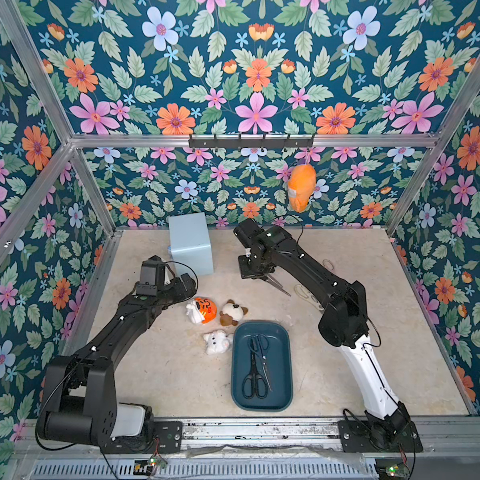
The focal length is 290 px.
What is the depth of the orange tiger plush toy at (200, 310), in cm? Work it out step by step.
Edge pixels: (185, 310), (216, 310)
Actual size ≈ 9.8 cm
Apparent size = 216 - 185 = 31 px
Distance from the camera = focal length · actual size / apparent size = 290 · 9.8 / 31 = 91.7 cm
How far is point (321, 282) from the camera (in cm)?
61.8
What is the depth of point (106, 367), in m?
0.441
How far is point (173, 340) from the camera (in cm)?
92.6
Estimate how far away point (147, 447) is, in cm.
71.9
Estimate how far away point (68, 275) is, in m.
0.992
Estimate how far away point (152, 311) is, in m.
0.647
